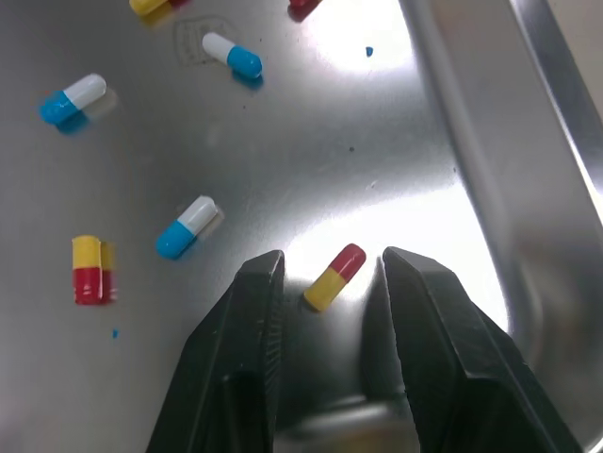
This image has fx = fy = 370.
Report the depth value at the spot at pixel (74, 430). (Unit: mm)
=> 97 mm.
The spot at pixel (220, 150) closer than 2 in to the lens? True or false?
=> False.
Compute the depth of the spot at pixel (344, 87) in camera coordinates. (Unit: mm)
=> 117 mm.
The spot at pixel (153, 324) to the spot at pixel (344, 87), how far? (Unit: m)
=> 0.091 m.
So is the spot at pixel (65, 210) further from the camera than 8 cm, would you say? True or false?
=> True.
